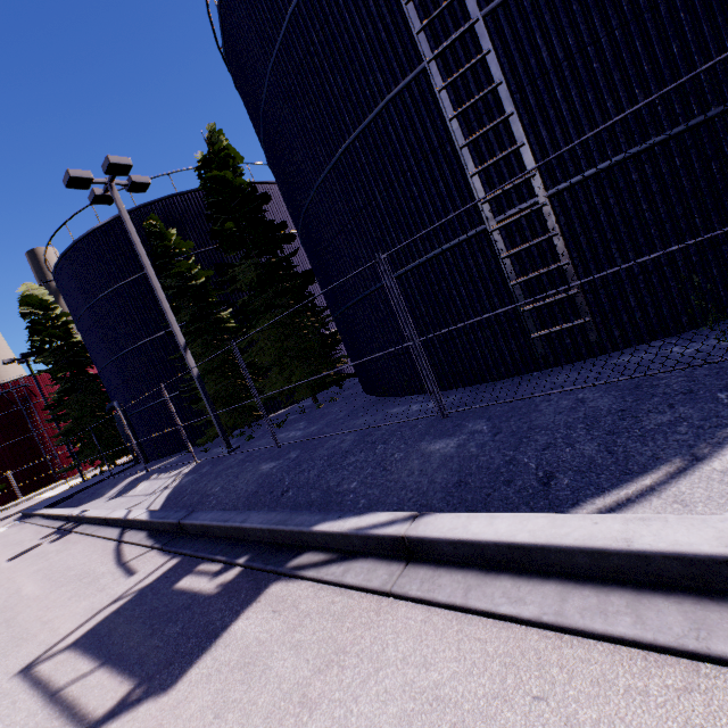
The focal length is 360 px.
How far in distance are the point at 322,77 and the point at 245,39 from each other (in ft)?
12.5

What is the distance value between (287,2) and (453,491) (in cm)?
1056

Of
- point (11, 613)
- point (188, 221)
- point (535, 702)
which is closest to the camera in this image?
point (535, 702)

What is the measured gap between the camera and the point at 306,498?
20.3ft

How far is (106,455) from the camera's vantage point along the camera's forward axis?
86.1 ft

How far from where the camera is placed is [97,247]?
61.0 feet

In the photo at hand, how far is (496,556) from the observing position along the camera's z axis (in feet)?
8.89

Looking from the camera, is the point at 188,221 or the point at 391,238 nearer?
the point at 391,238

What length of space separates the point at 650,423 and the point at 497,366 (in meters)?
3.69

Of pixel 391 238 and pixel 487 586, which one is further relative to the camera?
pixel 391 238

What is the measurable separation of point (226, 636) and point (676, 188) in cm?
822

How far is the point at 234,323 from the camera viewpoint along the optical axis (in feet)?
62.1

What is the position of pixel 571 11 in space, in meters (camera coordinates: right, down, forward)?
(3.15, -5.34, 5.52)

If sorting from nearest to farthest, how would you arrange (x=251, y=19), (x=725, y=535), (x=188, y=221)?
1. (x=725, y=535)
2. (x=251, y=19)
3. (x=188, y=221)

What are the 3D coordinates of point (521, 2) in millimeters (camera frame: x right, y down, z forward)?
(2484, -5693, 5738)

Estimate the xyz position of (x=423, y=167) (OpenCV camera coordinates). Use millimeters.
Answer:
(1178, -3870, 7180)

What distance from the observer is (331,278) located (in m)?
11.0

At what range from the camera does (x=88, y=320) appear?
20141 millimetres

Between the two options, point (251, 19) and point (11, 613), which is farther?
point (251, 19)

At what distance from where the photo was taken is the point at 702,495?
114 inches

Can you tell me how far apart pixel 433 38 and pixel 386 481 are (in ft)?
25.1

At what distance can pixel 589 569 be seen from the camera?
2.32 meters

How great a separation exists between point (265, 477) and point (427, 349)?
15.1 feet
